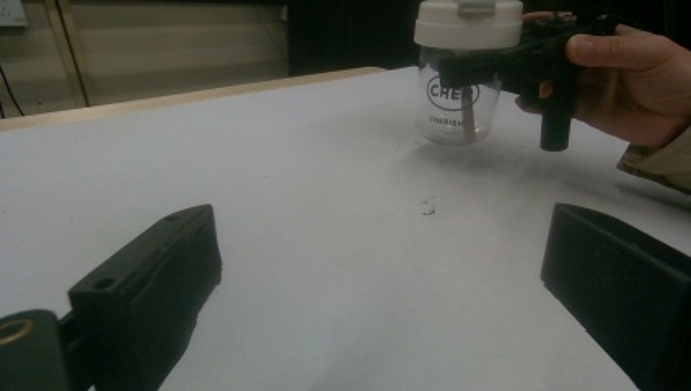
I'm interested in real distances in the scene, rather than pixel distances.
est. distance the spot at (246, 101) to the spot at (385, 217):
0.264 meters
nearer of the spot at (444, 35) and the spot at (246, 101):
The spot at (444, 35)
distance from camera to the spot at (605, 92):
0.288 meters
